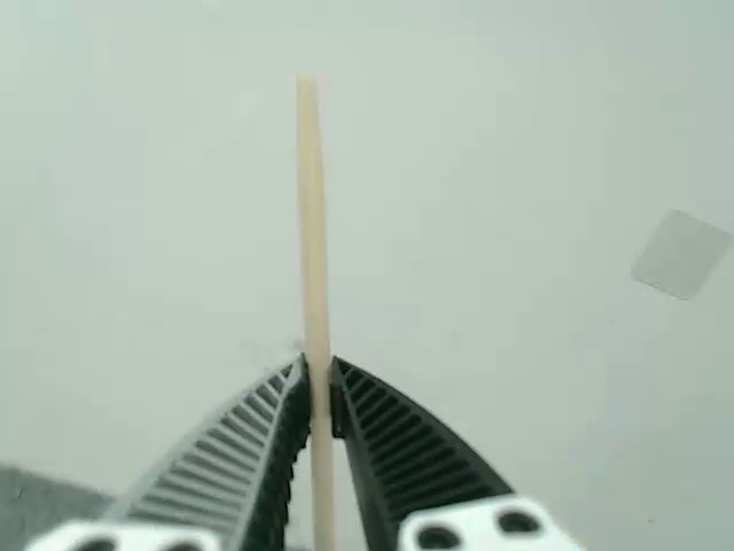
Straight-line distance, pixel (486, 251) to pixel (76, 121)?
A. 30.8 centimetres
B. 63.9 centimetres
A. 30.8 centimetres
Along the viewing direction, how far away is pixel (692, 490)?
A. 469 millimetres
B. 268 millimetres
A. 469 millimetres
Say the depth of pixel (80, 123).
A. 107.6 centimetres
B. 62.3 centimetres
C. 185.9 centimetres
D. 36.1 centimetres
D. 36.1 centimetres
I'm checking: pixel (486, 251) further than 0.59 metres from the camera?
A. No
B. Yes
A. No
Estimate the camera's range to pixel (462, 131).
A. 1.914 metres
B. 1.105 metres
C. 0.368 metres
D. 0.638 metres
C. 0.368 metres
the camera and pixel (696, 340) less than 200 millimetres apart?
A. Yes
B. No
B. No
